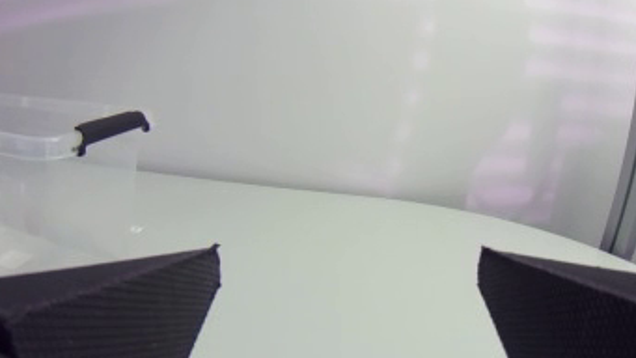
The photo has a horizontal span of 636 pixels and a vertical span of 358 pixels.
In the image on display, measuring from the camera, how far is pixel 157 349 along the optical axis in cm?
7.4

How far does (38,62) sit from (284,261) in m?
0.718

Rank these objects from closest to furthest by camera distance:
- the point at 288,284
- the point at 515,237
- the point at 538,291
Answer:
the point at 538,291 < the point at 288,284 < the point at 515,237

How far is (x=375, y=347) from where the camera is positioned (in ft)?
1.219

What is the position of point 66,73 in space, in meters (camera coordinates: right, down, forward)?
(-0.541, -0.212, 0.770)

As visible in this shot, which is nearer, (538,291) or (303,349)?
(538,291)

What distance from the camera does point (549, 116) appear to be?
78.1 cm

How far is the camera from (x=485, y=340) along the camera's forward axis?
0.385 meters

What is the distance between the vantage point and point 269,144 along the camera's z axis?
806 millimetres

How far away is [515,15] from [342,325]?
26.51 inches

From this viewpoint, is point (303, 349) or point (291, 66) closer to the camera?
point (303, 349)

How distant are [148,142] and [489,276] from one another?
81.6cm

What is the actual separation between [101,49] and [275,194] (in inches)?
18.31

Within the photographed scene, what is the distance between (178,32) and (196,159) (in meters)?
0.250

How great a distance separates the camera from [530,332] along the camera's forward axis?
0.244 ft

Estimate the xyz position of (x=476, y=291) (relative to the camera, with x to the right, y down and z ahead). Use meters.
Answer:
(0.190, 0.140, 0.479)

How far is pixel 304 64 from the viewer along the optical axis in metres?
0.763

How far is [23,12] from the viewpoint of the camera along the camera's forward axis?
731 millimetres

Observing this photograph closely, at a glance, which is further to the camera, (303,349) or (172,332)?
(303,349)

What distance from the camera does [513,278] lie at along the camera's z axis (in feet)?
0.272

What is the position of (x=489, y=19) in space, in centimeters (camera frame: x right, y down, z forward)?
(32.9, -30.7, 73.1)

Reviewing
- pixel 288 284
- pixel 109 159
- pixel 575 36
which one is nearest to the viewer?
pixel 109 159

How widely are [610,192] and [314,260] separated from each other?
2.462ft
